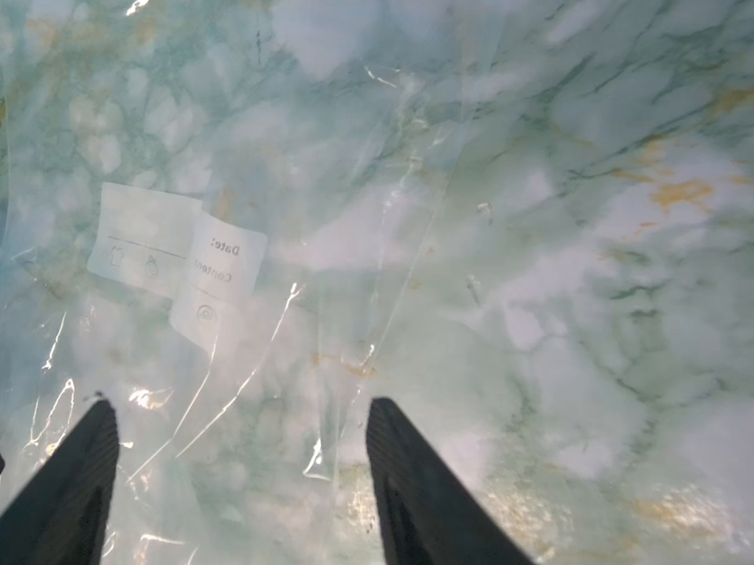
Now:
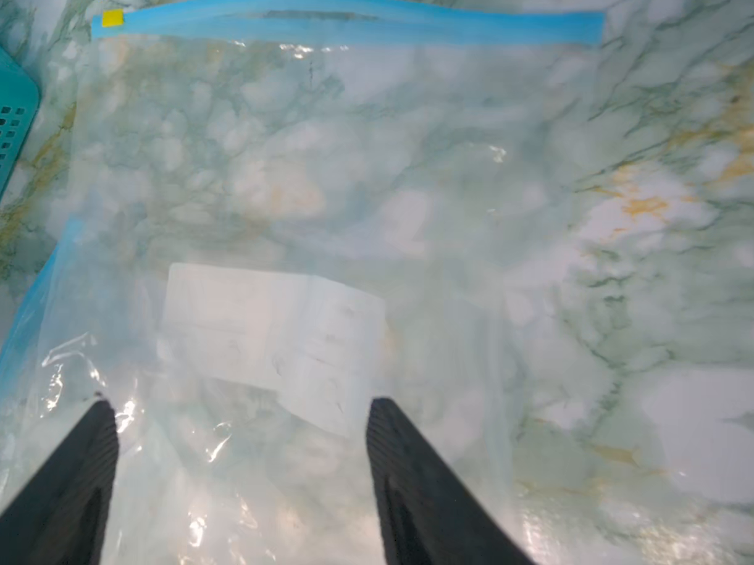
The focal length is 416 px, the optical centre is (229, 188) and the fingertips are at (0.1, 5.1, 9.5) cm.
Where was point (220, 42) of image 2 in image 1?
[153, 19]
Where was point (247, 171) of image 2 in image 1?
[192, 170]
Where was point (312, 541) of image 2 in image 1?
out of view
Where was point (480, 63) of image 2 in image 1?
[462, 18]
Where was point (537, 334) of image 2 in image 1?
[546, 359]
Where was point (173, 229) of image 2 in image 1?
[114, 241]
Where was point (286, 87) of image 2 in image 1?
[230, 65]
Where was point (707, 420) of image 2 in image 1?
out of view
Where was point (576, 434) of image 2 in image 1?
[600, 484]
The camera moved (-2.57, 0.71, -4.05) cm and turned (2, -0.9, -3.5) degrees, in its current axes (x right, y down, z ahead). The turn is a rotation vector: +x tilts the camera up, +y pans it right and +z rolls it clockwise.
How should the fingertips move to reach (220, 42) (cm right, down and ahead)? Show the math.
Match in image 1: (153, 19)
Lens distortion: small
Without the rotation = (153, 19) rotated by (-2, 0.9, 3.5) degrees = (171, 32)
Parallax in x = 171 − 220 = -49 px
Pixels from centre = 171 − 229 = -58 px
Depth = (focal length × move right − pixels from centre × move ahead) / parallax = (416 × (-2.57) − (-58) × (-4.05)) / (-49) = (-1069.12 − 234.9) / (-49) = -1304.02 / (-49) = 26.6 cm
Right of the camera ≈ -0.6 cm
Down from the camera ≈ -8.7 cm
From the fingertips = (right, down, depth) − fingertips = (-0.6, -8.7, 26.6) − (0.1, 5.1, 9.5) = (-0.7, -13.8, 17.1) cm
Between the fingers? no
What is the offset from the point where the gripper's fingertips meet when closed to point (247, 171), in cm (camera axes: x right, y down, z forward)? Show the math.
Match in image 1: (192, 170)
Lens distortion: small
Without the rotation = (192, 170) rotated by (-2, 0.9, 3.5) degrees = (199, 183)
Parallax in x = 199 − 247 = -48 px
Pixels from centre = 199 − 229 = -30 px
Depth = (focal length × move right − pixels from centre × move ahead) / parallax = (416 × (-2.57) − (-30) × (-4.05)) / (-48) = (-1069.12 − 121.5) / (-48) = -1190.62 / (-48) = 24.8 cm
Right of the camera = (x − centre x) × depth / focal length = (247 − 229) × 24.8 / 416 = 1.1 cm
Down from the camera = (y − centre y) × depth / focal length = (171 − 188) × 24.8 / 416 = -1.0 cm
From the fingertips = (right, down, depth) − fingertips = (1.1, -1.0, 24.8) − (0.1, 5.1, 9.5) = (1.0, -6.1, 15.3) cm
Between the fingers? no
